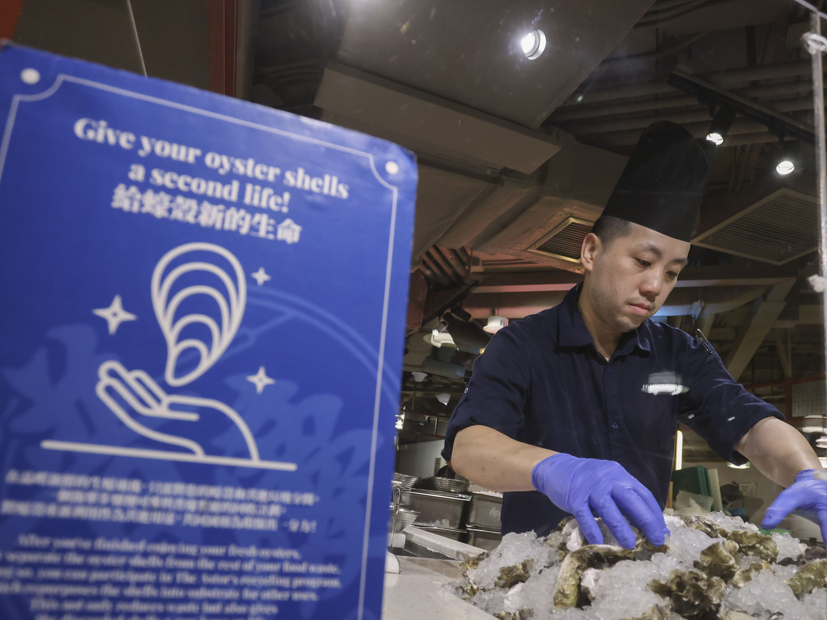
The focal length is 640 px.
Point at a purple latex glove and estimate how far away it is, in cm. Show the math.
Pixel: (600, 497)
Edges: (537, 465), (668, 532)
Apparent size = sqrt((668 - 537)**2 + (532 - 465)**2) = 147 px
Actual size ~ 20.0 cm
Distance = focal length * actual size / apparent size = 640 * 20.0 / 147 = 87.1 cm
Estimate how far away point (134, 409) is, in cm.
39.9
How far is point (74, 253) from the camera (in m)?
0.402
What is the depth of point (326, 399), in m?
0.434
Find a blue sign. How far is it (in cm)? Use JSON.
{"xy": [148, 415], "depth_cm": 40.0}
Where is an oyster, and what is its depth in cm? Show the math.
Pixel: (579, 567)
Edges: (551, 597), (613, 545)
Apparent size = sqrt((613 - 551)**2 + (597 - 545)**2) = 81 px
Actual size ~ 9.7 cm
Distance = focal length * actual size / apparent size = 640 * 9.7 / 81 = 76.6 cm
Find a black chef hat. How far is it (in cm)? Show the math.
Pixel: (664, 181)
Edges: (644, 226), (686, 130)
Apparent size = sqrt((686 - 644)**2 + (226 - 130)**2) = 105 px
Actual size ~ 18.0 cm
Distance = focal length * actual size / apparent size = 640 * 18.0 / 105 = 109.7 cm
